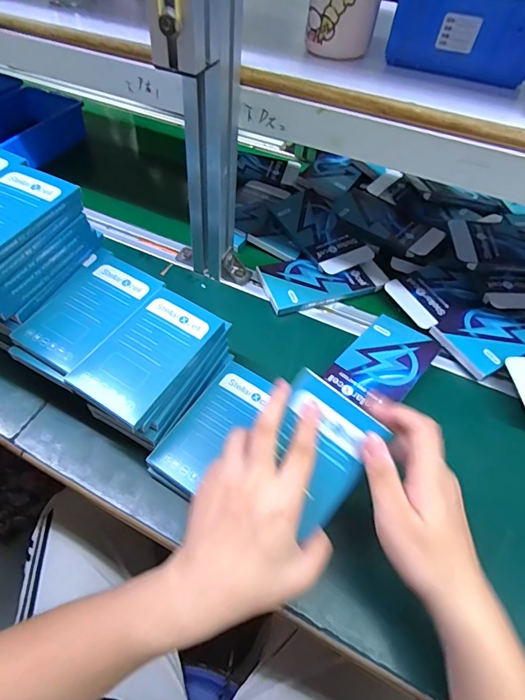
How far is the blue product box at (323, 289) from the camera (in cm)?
52.6
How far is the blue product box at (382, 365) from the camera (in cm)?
44.9
